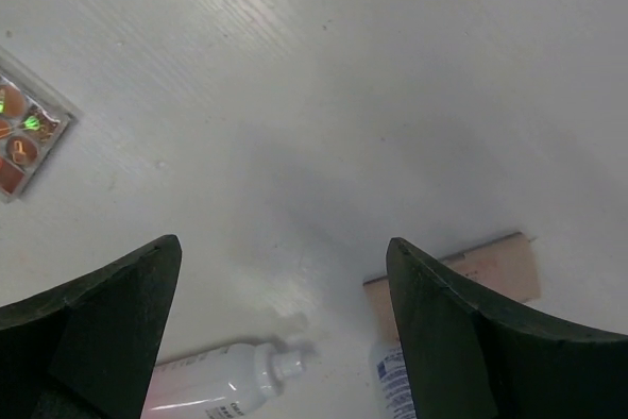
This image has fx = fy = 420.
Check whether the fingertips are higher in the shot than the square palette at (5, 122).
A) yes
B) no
B) no
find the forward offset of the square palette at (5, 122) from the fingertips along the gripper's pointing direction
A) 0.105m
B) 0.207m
A) 0.105m
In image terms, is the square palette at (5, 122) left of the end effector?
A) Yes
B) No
A) Yes
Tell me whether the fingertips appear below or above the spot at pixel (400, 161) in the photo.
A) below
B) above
A) below
